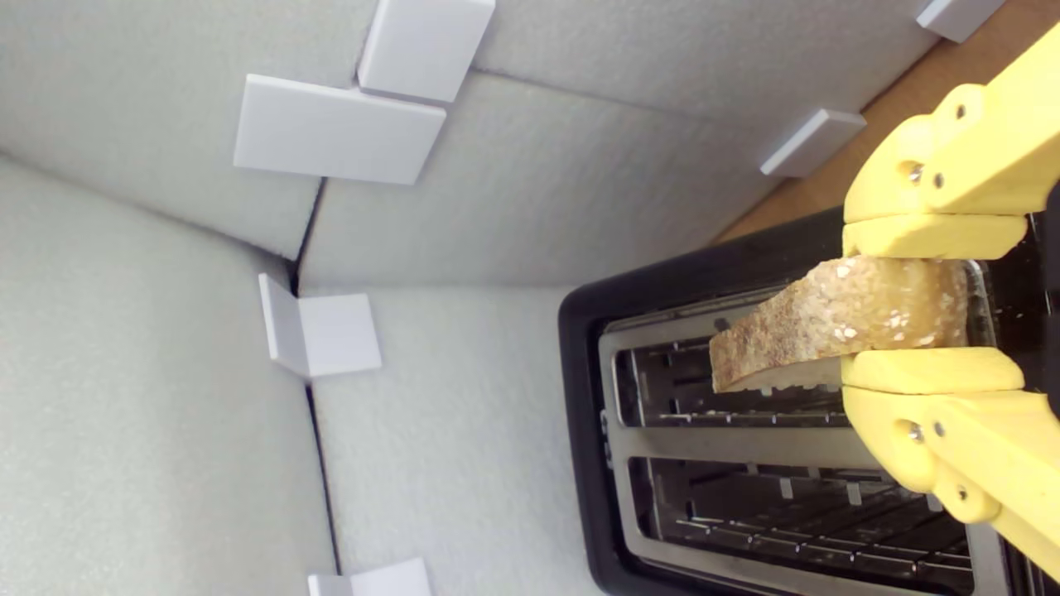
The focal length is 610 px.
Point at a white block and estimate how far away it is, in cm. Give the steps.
Pixel: (321, 131)
Endpoints: (240, 119), (431, 146)
Size in pixels = √((431 − 240)² + (146 − 119)²) = 193 px
Physical size ≈ 12.6 cm
Depth = focal length × physical size / size in pixels = 610 × 12.6 / 193 = 39.8 cm
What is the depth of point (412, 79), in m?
0.39
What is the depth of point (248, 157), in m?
0.42
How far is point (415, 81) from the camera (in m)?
0.40
